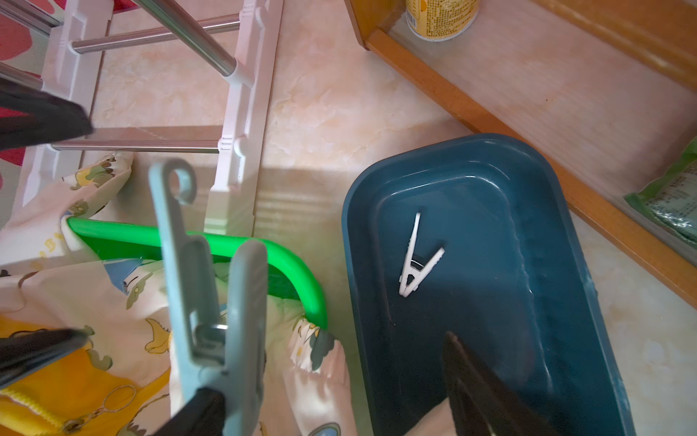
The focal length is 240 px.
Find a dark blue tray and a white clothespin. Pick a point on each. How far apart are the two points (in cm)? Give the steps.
Dark blue tray: at (506, 289), depth ~ 22.8 cm
White clothespin: at (417, 273), depth ~ 24.5 cm
Offset in the image plane ~ 7.9 cm
Depth offset = 24.5 - 22.8 = 1.7 cm
Distance = sqrt(offset in the image plane**2 + depth offset**2) = sqrt(7.9**2 + 1.7**2) = 8.1 cm
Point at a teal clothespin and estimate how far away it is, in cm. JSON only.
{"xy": [233, 367], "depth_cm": 6.9}
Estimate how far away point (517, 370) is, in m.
0.219
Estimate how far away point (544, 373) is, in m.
0.214
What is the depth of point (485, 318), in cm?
23.0
